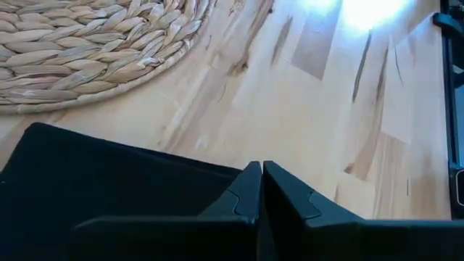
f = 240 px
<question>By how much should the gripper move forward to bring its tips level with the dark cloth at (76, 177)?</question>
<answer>47 millimetres</answer>
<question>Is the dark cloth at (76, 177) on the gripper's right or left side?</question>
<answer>left</answer>
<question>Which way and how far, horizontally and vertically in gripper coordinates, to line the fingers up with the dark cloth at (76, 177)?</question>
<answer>left: 122 millimetres and down: 31 millimetres</answer>
